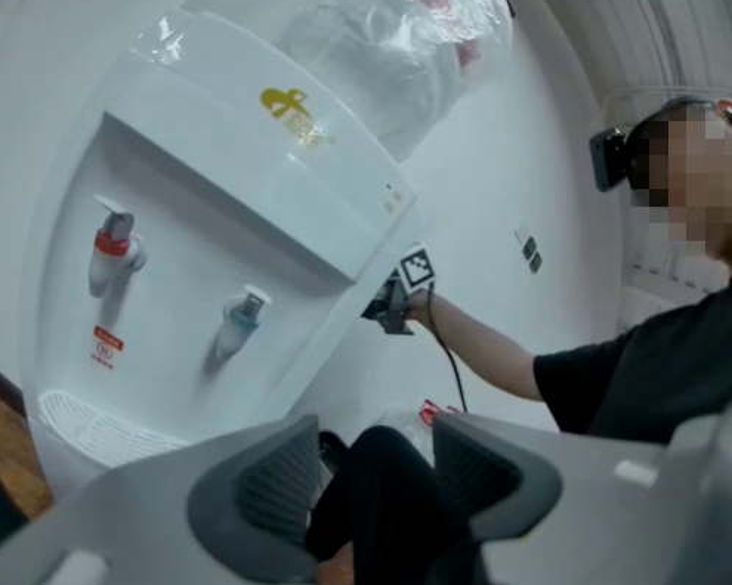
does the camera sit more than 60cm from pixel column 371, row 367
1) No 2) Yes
2) Yes

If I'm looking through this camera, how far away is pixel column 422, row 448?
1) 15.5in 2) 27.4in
2) 27.4in

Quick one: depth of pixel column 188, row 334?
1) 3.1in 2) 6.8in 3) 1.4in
2) 6.8in

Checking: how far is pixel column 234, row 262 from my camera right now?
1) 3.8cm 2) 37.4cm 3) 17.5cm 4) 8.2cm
3) 17.5cm

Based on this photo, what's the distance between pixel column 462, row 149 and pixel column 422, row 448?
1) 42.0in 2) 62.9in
1) 42.0in

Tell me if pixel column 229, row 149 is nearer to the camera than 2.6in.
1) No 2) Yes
1) No

